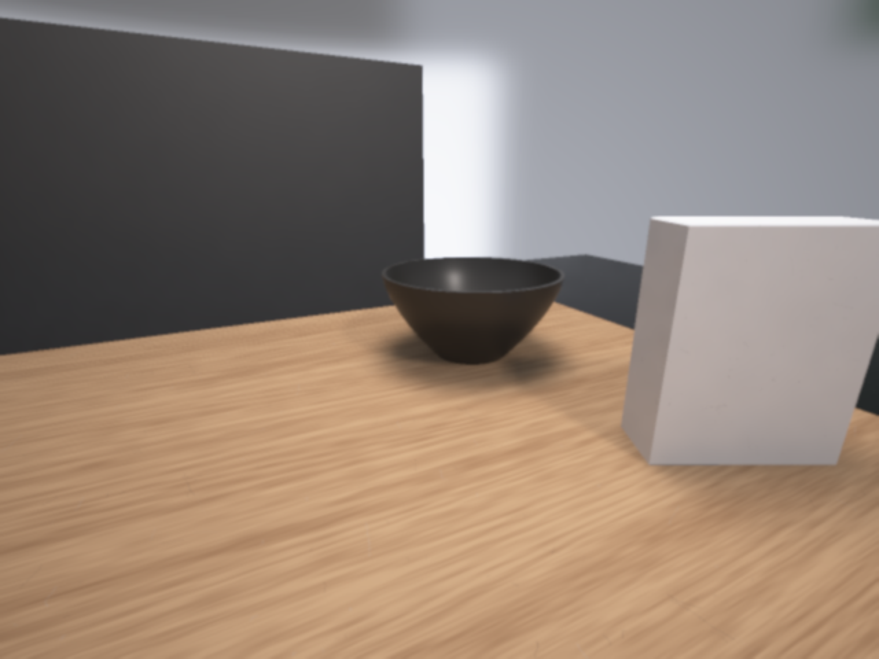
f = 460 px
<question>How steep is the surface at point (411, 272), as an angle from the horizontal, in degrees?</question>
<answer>73 degrees</answer>
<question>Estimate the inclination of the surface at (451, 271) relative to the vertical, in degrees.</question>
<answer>20 degrees</answer>
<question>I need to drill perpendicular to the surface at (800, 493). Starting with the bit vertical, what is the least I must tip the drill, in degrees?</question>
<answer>0 degrees</answer>
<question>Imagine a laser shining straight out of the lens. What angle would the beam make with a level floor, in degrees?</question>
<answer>18 degrees</answer>
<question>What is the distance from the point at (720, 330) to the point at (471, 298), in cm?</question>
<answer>14.9 cm</answer>
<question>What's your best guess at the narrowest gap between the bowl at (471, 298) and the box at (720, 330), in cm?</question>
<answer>8.0 cm</answer>
